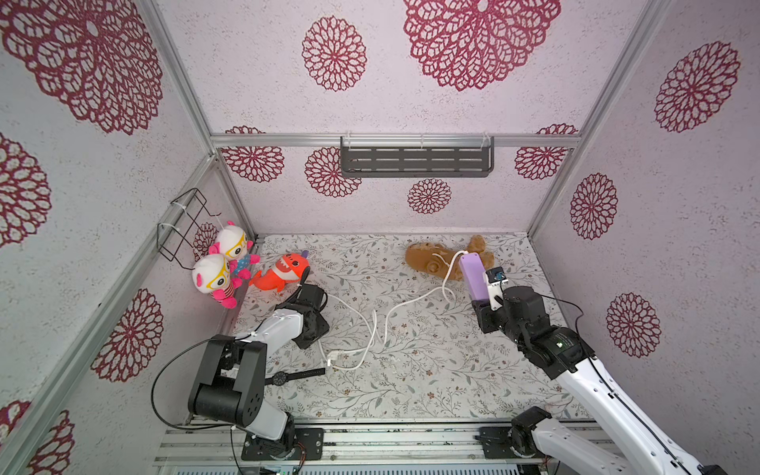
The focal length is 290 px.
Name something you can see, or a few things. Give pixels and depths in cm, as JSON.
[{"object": "black wrist watch", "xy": [279, 378], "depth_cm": 86.1}, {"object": "aluminium base rail", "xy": [382, 447], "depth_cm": 75.7}]
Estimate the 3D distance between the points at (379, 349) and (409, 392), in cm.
15.5
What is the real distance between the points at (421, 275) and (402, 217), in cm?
27.3
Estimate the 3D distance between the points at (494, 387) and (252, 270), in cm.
93.4
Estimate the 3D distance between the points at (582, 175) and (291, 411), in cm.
116.5
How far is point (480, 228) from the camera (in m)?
1.27
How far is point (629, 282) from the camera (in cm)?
80.4
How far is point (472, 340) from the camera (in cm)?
94.2
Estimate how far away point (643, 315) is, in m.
0.76
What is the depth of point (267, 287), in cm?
105.2
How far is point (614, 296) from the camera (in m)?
0.85
